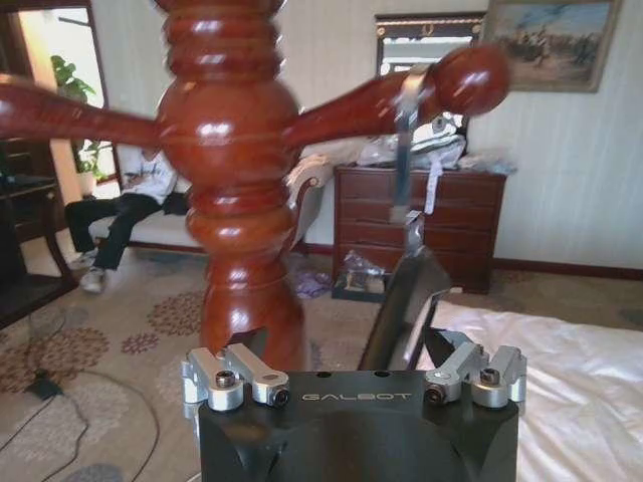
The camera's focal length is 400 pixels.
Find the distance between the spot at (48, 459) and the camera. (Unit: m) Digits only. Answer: 1.58
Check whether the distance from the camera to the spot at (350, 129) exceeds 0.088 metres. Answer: yes
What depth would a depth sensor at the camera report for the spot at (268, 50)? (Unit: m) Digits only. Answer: 0.22
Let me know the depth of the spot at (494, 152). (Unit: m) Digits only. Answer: 2.86
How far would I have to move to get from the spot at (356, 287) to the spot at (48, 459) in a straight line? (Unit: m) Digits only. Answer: 1.94
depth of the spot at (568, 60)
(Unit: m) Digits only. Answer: 2.73
